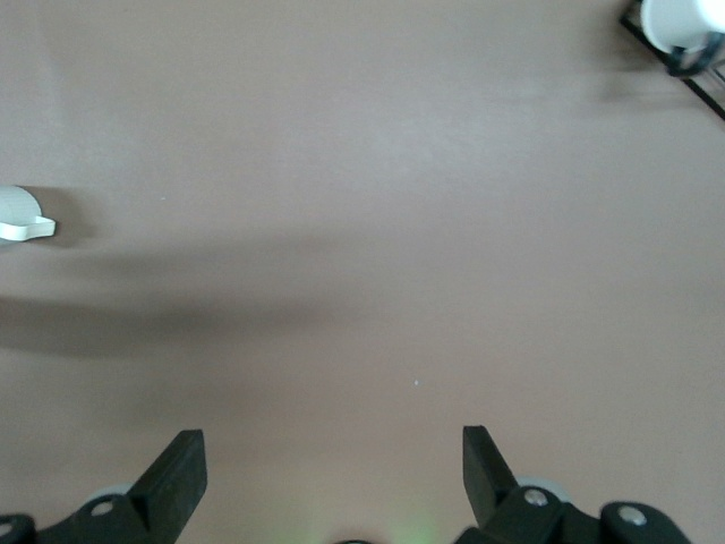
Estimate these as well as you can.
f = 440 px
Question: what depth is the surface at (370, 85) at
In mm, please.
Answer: 559 mm

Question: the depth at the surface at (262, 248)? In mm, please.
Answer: 606 mm

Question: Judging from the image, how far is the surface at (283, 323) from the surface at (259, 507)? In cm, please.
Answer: 31.7 cm

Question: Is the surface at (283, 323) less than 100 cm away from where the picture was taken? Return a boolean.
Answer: true

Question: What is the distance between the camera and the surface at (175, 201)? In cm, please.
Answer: 59.1 cm

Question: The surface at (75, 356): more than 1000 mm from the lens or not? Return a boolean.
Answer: false

